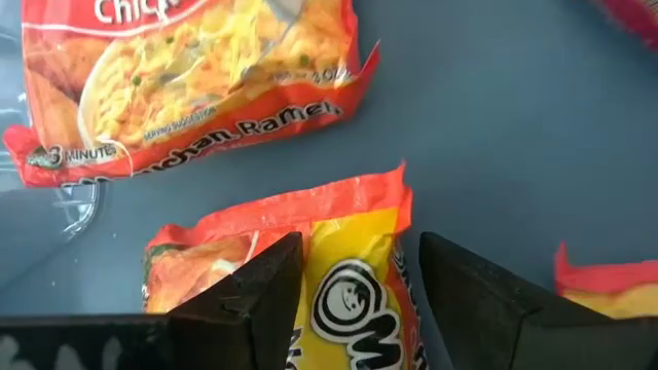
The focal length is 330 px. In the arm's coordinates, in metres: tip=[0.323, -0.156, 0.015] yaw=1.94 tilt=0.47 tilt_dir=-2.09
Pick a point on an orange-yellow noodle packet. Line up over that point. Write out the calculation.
Orange-yellow noodle packet: at (355, 332)
Going straight down, the gripper lands at: (362, 246)
Gap right in the image ≈ 0.002 m
Gap up in the image ≈ -0.020 m
Image right, in the arm's axes = (cos(yaw), sin(yaw)) = (cos(1.94), sin(1.94)) = (-0.361, 0.933)
Image up, in the arm's axes = (-sin(yaw), cos(yaw)) = (-0.933, -0.361)
Move = gap right * image right + gap up * image up = 0.002 * (-0.361, 0.933) + (-0.020) * (-0.933, -0.361) = (0.018, 0.009) m
New position = tip + move = (0.323, -0.156) + (0.018, 0.009) = (0.341, -0.147) m
Distance to move = sqrt(0.018^2 + 0.009^2) = 0.02012 m
Lined up before moving (within 0.02 m)? 0.02012 >= 0.02, so no
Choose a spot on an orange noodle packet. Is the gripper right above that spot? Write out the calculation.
Orange noodle packet: at (170, 81)
Going straight down, the gripper lands at: (362, 246)
Gap right in the image ≈ -0.057 m
Gap up in the image ≈ 0.054 m
Image right, in the arm's axes = (cos(yaw), sin(yaw)) = (cos(1.94), sin(1.94)) = (-0.361, 0.933)
Image up, in the arm's axes = (-sin(yaw), cos(yaw)) = (-0.933, -0.361)
Move = gap right * image right + gap up * image up = -0.057 * (-0.361, 0.933) + 0.054 * (-0.933, -0.361) = (-0.030, -0.073) m
New position = tip + move = (0.323, -0.156) + (-0.030, -0.073) = (0.293, -0.229) m
Distance to move = sqrt((-0.030)^2 + (-0.073)^2) = 0.079 m
Lined up (within 0.02 m)? 0.079 >= 0.02, so no
